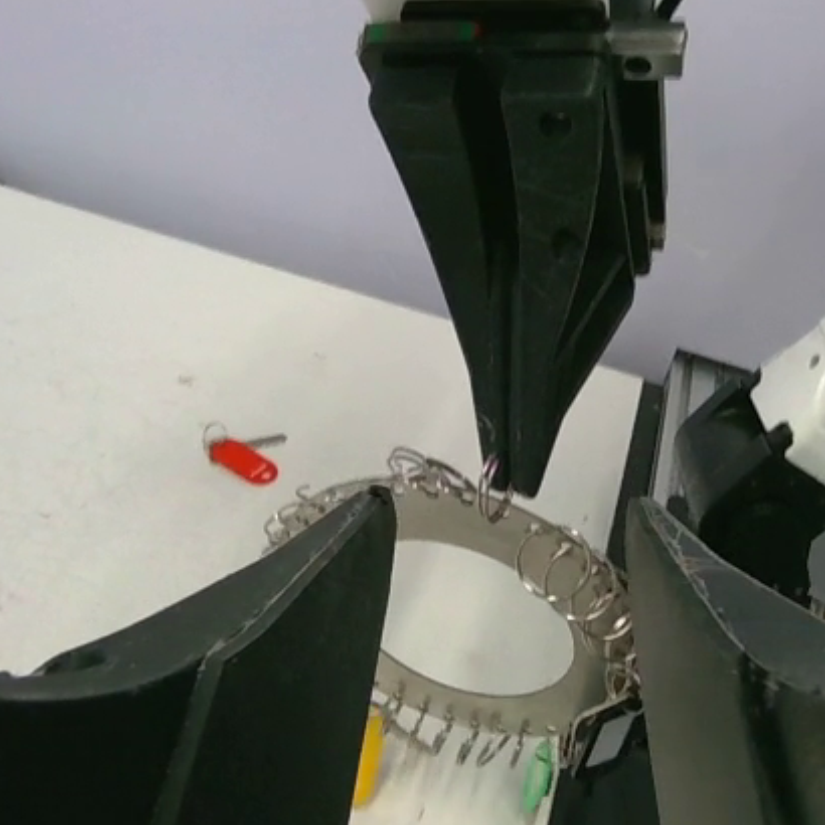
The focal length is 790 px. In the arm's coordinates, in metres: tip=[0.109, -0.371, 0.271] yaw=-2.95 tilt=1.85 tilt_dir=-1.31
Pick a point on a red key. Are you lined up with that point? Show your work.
Red key: pixel (228, 451)
Where the gripper would land if lowered vertically: below the image
Offset right in the image ≈ -0.145 m
Offset up in the image ≈ 0.288 m
Image right, in the arm's axes = (cos(yaw), sin(yaw)) = (cos(-2.95), sin(-2.95)) = (-0.982, -0.190)
Image up, in the arm's axes = (-sin(yaw), cos(yaw)) = (0.190, -0.982)
Move = offset right × image right + offset up × image up = -0.145 × (-0.982, -0.190) + 0.288 × (0.190, -0.982) = (0.197, -0.255) m
New position = tip + move = (0.109, -0.371) + (0.197, -0.255) = (0.306, -0.626) m
Length of the move = √(0.197² + (-0.255)²) = 0.322 m
Lined up (within 0.02 m)? 0.322 ≥ 0.02, so no
